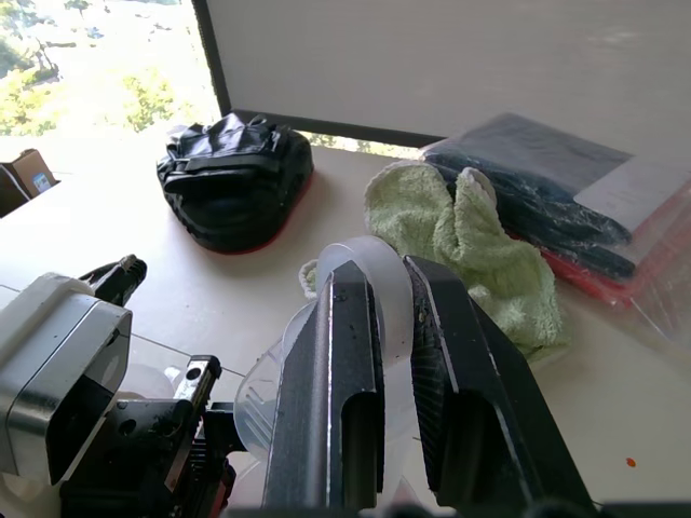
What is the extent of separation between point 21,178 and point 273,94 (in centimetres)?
80.2

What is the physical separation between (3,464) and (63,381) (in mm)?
27

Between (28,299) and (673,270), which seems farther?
(673,270)

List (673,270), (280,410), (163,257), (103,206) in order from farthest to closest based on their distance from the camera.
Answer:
(103,206), (163,257), (673,270), (280,410)

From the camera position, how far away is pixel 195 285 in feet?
1.466

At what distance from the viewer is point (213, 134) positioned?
0.543m

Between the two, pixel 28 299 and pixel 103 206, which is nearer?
pixel 28 299

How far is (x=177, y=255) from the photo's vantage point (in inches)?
19.24

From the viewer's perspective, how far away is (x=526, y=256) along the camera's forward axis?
0.383 meters

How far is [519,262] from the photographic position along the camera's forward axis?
382mm

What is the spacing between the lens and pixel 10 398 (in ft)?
0.291

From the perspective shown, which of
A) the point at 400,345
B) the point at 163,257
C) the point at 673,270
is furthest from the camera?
the point at 163,257

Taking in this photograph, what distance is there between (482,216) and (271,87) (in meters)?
0.615

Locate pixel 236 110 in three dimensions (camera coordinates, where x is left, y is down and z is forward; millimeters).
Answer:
(232, -330, 916)

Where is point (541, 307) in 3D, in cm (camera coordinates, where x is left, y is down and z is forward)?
(-17.0, 4.0, 35.6)

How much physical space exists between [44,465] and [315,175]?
1.734 feet

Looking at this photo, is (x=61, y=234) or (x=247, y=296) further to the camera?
(x=61, y=234)

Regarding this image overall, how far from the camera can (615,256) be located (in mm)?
368

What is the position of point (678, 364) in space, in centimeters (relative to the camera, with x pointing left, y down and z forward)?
(-27.7, 8.5, 34.0)

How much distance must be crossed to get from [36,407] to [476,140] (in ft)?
1.628

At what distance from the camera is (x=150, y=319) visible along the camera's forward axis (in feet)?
1.353

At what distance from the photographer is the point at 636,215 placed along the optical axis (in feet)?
1.238

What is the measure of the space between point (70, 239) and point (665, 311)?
2.151 feet
